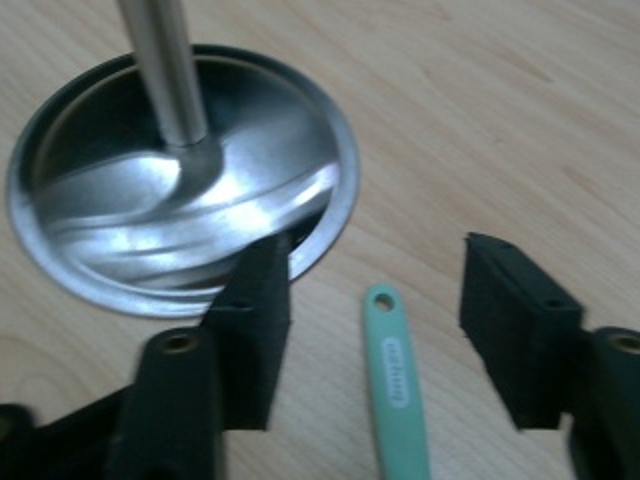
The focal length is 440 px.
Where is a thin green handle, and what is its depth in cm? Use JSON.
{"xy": [395, 385], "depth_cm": 15.1}
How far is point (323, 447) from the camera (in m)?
0.145
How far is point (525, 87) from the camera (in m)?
0.244
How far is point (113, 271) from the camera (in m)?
0.162
